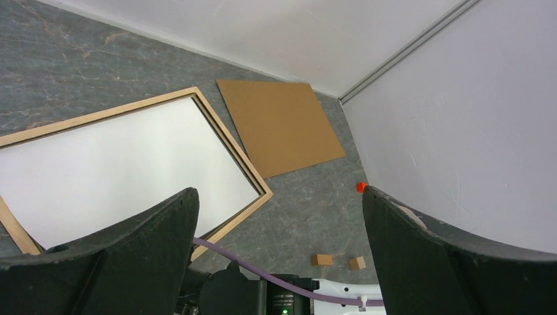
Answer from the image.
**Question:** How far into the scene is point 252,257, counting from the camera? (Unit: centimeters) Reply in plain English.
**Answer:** The z-distance from the camera to point 252,257 is 61.8 cm.

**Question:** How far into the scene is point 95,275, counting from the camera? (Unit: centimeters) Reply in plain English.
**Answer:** The z-distance from the camera to point 95,275 is 6.7 cm.

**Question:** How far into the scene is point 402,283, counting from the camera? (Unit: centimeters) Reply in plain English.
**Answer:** The z-distance from the camera to point 402,283 is 9.9 cm.

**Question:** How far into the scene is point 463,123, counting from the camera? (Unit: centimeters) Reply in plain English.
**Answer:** The z-distance from the camera to point 463,123 is 83.1 cm.

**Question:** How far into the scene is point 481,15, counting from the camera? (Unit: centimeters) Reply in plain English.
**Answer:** The z-distance from the camera to point 481,15 is 81.8 cm.

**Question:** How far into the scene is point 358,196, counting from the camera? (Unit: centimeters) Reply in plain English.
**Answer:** The z-distance from the camera to point 358,196 is 94.7 cm.

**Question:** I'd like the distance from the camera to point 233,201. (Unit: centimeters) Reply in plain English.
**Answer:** Point 233,201 lies at roughly 65.0 cm from the camera.

